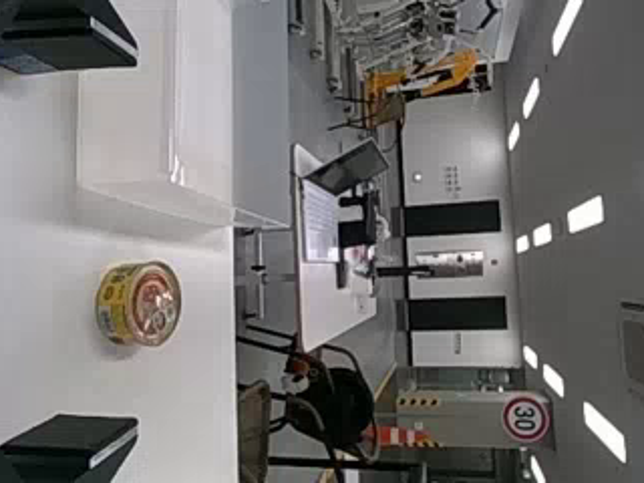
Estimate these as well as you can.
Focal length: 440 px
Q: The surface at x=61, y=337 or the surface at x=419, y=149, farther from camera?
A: The surface at x=419, y=149 is further.
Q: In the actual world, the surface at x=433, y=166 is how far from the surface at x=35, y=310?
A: Around 6.84 metres, point to point.
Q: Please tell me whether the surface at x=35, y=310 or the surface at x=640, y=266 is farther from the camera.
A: My answer is the surface at x=640, y=266.
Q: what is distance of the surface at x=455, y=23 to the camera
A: It's 3.88 metres away.
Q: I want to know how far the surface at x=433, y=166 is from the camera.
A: Roughly 6.76 metres from the viewpoint.
